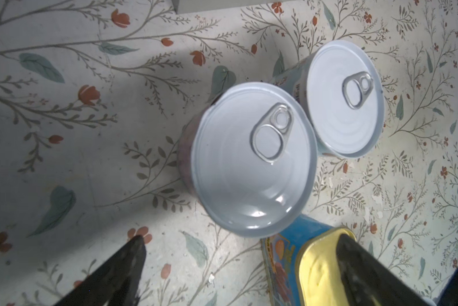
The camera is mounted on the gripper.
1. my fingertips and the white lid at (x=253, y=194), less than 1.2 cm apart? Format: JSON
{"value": false}
